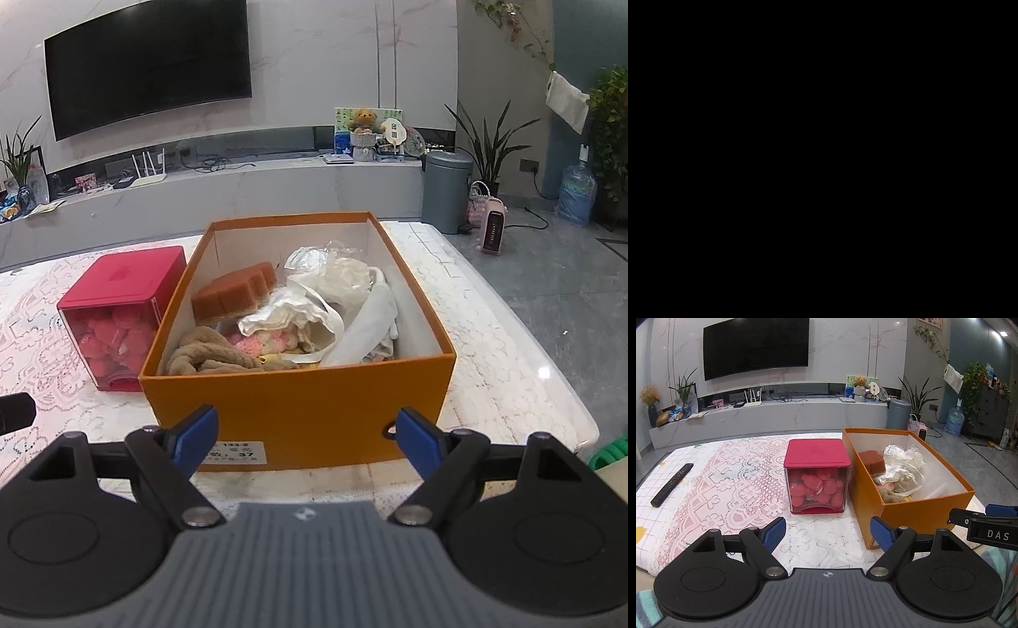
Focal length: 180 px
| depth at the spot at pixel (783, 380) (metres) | 1.68 |
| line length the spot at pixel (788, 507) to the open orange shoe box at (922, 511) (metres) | 0.26 |
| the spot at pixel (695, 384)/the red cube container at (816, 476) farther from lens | spot at pixel (695, 384) |
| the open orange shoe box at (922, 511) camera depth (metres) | 0.24 |
